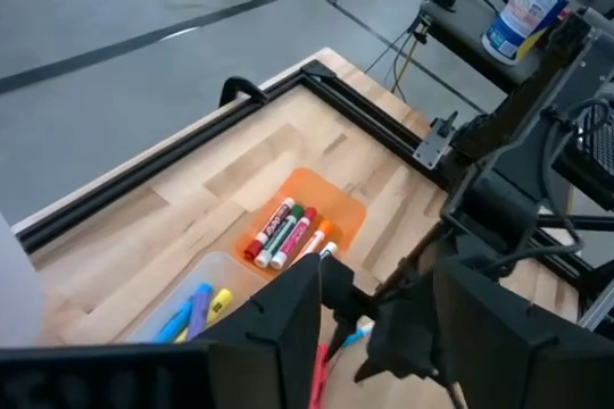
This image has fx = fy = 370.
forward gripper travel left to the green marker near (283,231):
39.4 cm
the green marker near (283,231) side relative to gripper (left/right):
Left
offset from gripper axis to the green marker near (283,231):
Left 10.6 cm, down 15.8 cm
